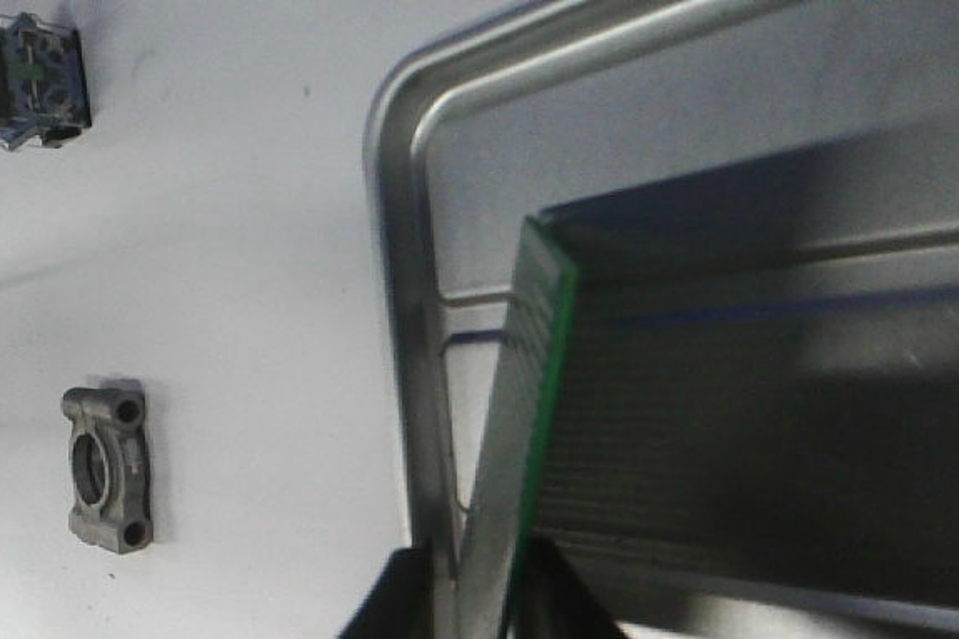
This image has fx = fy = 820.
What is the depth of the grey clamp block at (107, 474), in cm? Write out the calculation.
Physical size ≈ 5.2 cm
Opposite edges: (103, 389), (112, 549)
Size in pixels = √((112 − 103)² + (549 − 389)²) = 160 px
Depth = focal length × physical size ÷ size in pixels = 820 × 5.2 ÷ 160 = 26.6 cm
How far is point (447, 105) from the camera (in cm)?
16.5
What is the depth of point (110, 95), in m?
0.26
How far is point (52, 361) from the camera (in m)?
0.32
